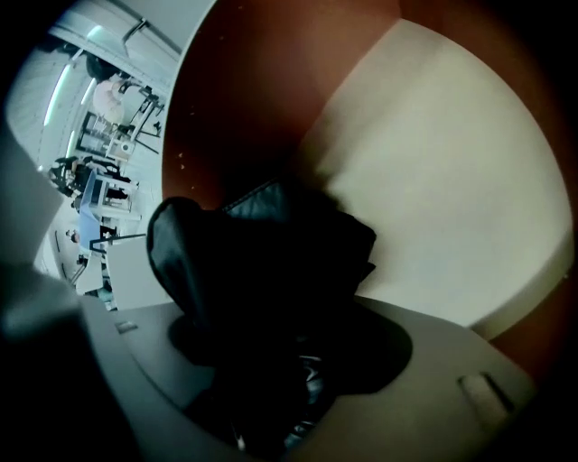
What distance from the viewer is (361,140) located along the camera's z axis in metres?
0.094

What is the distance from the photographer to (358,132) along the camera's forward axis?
94mm

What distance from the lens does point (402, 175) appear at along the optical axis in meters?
0.080

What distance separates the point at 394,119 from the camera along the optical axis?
7.2cm

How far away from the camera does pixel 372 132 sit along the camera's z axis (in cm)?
8.6

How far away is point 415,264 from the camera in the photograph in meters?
0.083

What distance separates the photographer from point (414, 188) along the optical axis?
7.6 centimetres

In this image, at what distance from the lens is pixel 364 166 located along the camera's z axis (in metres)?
0.098
